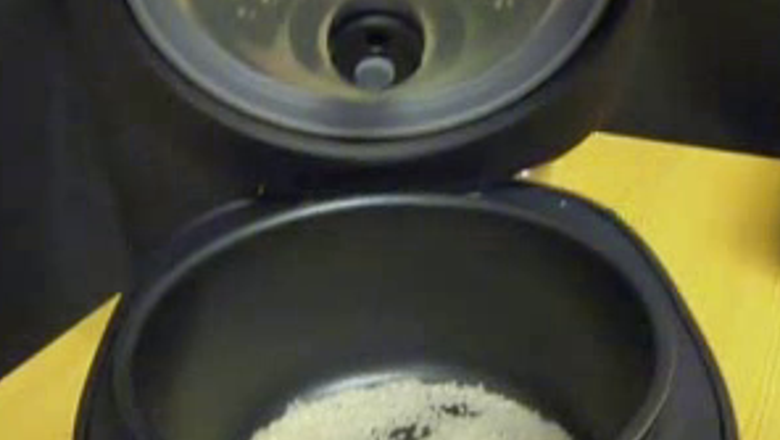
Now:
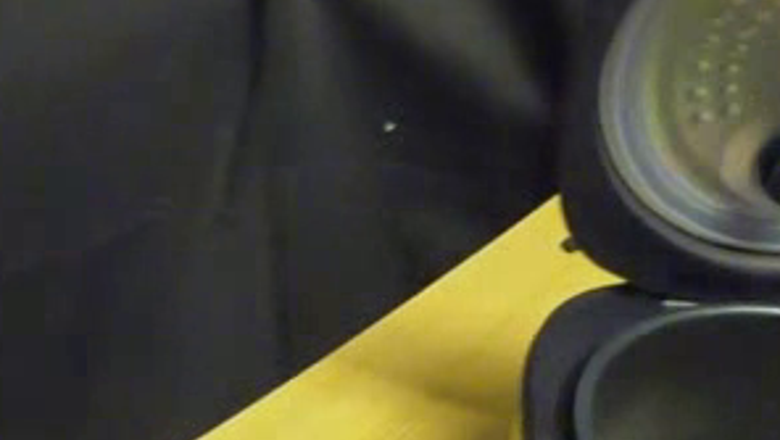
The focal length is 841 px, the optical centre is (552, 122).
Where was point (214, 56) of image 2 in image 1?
[26, 44]
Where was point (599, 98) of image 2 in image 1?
[134, 12]
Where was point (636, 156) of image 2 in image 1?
[196, 63]
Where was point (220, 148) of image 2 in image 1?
[54, 131]
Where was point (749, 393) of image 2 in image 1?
[406, 288]
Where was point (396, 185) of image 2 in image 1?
hidden
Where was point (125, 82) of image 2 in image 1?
out of view
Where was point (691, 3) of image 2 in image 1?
out of view
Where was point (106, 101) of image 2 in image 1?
out of view
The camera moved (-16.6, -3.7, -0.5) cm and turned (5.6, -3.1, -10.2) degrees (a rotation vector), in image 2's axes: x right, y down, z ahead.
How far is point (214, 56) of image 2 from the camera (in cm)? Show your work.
In image 1: (26, 44)
Lens distortion: too large to triangulate
Depth: about 89.3 cm
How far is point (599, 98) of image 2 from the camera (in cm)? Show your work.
In image 1: (134, 12)
Lens distortion: too large to triangulate
Depth: about 34.2 cm
